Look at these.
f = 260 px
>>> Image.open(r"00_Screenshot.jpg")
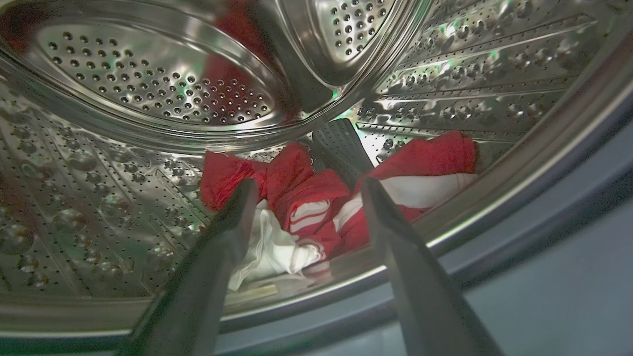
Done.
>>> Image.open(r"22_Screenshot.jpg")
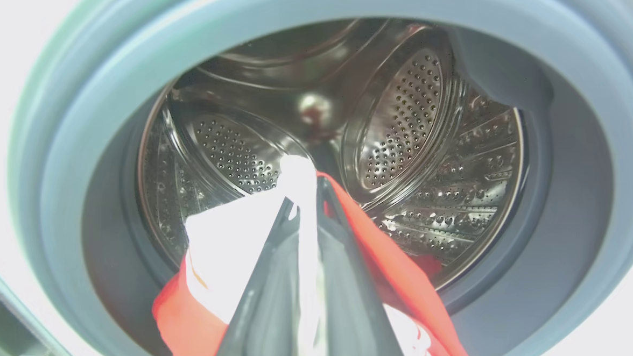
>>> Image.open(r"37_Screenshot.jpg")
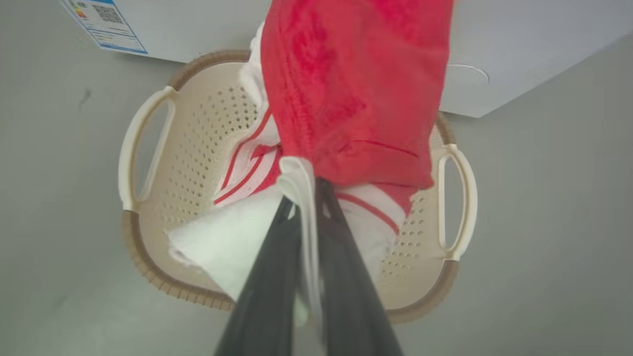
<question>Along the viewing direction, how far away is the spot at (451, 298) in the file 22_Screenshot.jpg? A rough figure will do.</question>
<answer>27 centimetres</answer>
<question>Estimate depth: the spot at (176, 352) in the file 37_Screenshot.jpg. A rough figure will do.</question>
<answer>31 centimetres</answer>
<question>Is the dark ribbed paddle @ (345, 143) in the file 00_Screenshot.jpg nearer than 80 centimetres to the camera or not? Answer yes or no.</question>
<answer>yes</answer>
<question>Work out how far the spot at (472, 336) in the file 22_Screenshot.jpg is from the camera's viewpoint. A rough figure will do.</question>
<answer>23 centimetres</answer>
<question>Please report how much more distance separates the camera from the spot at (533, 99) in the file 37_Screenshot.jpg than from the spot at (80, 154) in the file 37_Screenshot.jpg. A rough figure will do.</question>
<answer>16 centimetres</answer>
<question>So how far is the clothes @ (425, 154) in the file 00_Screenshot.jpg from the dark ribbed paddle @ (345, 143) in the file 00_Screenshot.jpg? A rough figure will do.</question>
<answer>14 centimetres</answer>
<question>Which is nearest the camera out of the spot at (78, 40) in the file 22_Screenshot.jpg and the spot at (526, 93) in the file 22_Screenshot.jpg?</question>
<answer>the spot at (78, 40) in the file 22_Screenshot.jpg</answer>
